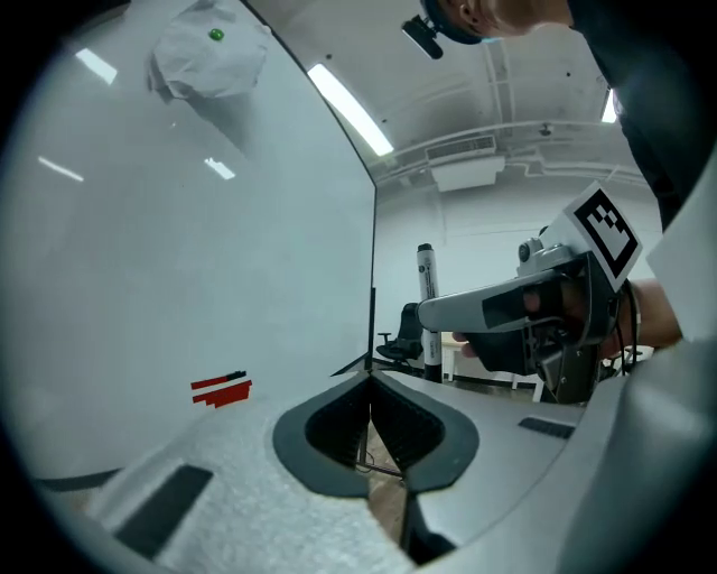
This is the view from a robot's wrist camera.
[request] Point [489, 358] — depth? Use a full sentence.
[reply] The depth of point [489, 358] is 10.2 cm.
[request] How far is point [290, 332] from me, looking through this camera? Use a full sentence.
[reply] From the viewpoint of this photo, point [290, 332] is 35.0 cm away.
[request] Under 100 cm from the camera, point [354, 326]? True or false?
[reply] true
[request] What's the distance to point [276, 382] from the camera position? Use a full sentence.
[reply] From where the picture was taken, point [276, 382] is about 30.1 cm away.
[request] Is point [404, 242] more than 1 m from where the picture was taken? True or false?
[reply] true
